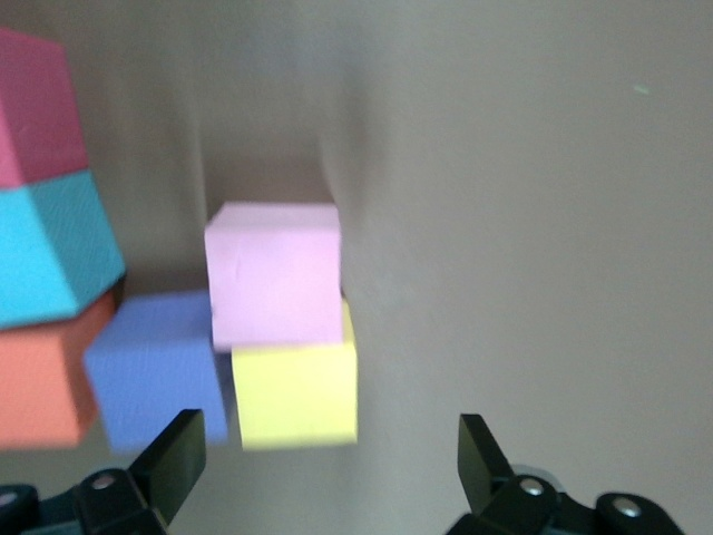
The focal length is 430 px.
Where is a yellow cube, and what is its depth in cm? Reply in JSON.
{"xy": [295, 390], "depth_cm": 22.1}
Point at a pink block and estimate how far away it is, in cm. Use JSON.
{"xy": [273, 253], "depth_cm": 19.4}
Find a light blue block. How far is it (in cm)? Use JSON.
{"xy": [60, 255], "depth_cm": 19.1}
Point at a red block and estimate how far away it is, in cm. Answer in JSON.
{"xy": [48, 407], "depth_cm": 20.5}
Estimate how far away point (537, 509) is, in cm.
9.6
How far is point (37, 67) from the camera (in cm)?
18.8
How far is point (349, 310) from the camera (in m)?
0.273
